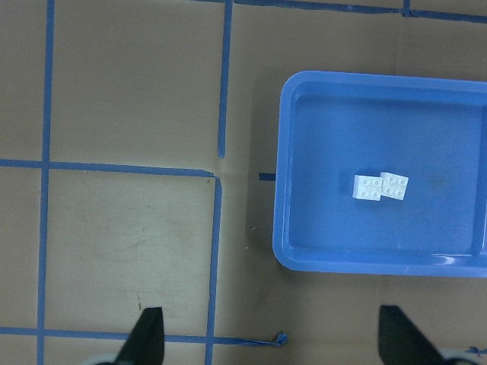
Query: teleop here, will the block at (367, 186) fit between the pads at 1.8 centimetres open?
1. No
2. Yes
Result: 1
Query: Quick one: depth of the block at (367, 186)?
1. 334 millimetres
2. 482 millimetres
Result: 2
